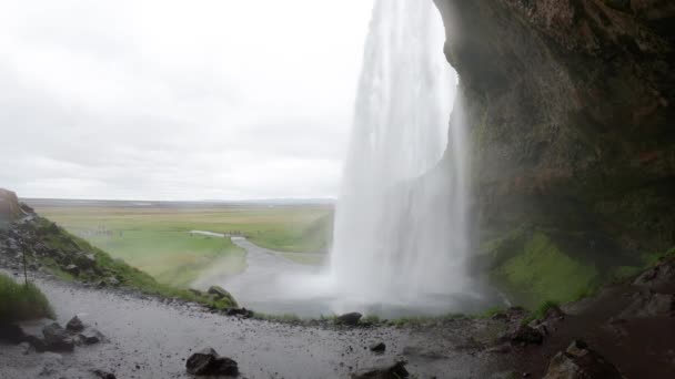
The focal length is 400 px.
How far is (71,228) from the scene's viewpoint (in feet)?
256

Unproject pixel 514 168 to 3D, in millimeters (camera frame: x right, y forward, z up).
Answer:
(13381, 30156, 1552)

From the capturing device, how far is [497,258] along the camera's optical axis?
32.1 meters

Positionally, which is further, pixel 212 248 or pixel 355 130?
pixel 212 248

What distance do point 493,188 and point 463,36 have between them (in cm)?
1301

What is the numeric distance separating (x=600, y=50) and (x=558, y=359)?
525 inches

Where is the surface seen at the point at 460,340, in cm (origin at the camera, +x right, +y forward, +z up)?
(422, 1374, -522)

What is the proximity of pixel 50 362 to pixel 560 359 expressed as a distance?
1228 centimetres

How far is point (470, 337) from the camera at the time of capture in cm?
1407

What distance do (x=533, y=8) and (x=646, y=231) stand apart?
13750mm

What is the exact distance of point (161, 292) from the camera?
70.5ft

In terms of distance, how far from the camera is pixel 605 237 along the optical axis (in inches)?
993

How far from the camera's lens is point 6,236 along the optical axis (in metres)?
24.5

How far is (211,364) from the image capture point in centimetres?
1073

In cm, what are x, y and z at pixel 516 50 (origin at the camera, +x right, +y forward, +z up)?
(1026, 2284, 798)

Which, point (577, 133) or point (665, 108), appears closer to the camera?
point (665, 108)

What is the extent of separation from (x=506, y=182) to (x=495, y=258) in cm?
625

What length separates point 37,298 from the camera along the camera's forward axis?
44.9ft

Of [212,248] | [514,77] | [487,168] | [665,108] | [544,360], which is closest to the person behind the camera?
[544,360]

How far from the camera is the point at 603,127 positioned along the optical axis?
19344 mm

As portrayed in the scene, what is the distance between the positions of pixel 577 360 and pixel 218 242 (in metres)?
60.2

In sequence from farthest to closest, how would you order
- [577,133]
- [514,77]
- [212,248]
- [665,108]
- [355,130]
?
[212,248] → [355,130] → [514,77] → [577,133] → [665,108]
